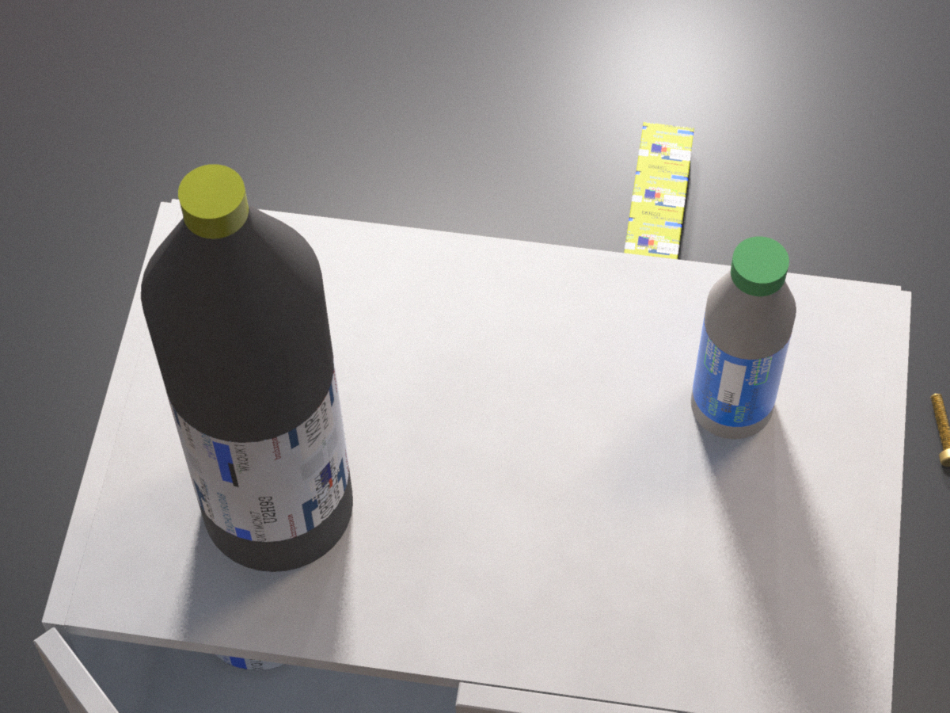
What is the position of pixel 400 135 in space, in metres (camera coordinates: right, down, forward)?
(-0.070, -0.210, 1.891)

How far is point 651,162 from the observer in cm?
182.3

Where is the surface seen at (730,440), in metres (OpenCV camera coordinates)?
(0.151, 0.050, 1.181)

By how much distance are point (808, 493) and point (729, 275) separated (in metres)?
0.158

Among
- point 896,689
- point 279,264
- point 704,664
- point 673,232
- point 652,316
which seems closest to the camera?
point 279,264

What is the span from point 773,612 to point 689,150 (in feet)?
2.559

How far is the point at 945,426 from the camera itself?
5.602 feet

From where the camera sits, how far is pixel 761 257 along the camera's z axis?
1.063m

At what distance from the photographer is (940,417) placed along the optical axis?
1.712 metres

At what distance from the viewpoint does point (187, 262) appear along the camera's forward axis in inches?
36.20

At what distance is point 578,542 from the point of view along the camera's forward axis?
3.769ft

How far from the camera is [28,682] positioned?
161.2cm

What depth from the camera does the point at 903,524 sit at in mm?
1676

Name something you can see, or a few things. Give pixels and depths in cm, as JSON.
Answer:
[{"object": "bolt", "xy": [942, 428], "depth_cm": 170.8}]

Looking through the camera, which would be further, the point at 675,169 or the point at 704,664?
the point at 675,169

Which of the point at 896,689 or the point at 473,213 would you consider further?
the point at 473,213

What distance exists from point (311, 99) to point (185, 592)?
0.867 m

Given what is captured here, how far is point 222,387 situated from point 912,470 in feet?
2.935
